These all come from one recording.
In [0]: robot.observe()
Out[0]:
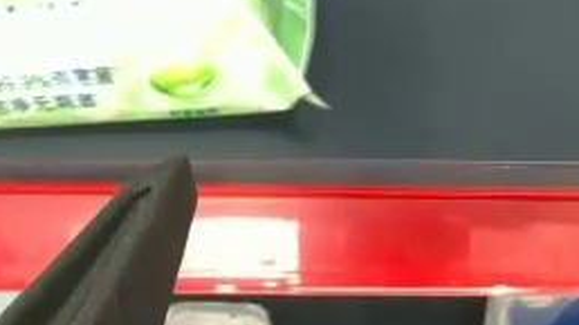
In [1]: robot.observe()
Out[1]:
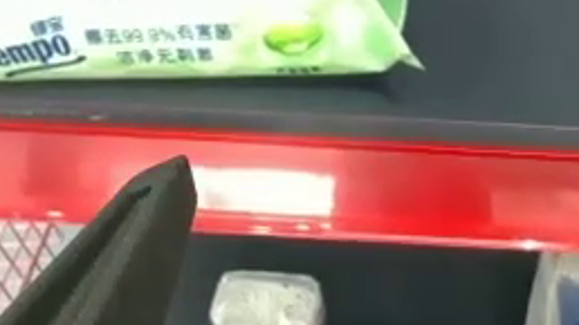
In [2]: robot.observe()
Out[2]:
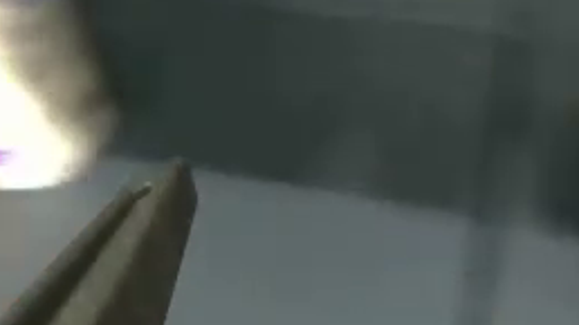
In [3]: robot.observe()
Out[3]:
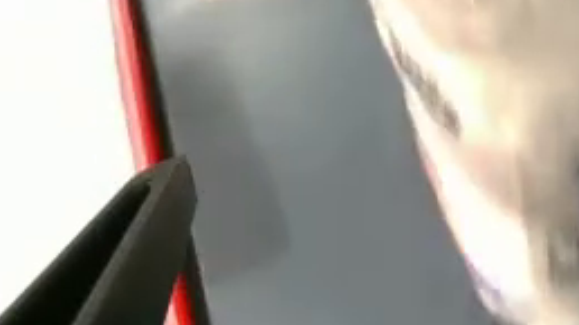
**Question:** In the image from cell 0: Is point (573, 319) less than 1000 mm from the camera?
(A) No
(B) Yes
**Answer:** B

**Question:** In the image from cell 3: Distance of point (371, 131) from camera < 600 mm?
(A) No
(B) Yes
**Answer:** B

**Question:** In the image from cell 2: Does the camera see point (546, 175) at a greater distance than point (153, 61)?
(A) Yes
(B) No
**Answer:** B

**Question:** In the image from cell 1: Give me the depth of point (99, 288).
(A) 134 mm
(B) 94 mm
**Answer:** B

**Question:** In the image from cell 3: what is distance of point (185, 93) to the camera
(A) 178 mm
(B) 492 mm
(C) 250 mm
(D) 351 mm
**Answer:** D

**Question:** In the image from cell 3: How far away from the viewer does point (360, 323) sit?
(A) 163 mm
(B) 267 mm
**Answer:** B

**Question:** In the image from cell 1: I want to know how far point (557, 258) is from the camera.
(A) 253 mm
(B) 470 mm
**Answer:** B

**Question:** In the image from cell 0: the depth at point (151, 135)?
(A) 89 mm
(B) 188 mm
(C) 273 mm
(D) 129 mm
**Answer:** C

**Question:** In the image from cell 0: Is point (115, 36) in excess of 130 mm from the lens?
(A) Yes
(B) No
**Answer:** A

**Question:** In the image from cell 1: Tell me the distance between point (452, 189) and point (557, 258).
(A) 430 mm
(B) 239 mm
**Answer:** B

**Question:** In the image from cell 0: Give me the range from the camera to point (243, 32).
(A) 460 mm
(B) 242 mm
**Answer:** B

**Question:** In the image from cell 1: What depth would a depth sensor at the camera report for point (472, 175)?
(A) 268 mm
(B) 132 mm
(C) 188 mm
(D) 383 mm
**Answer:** A

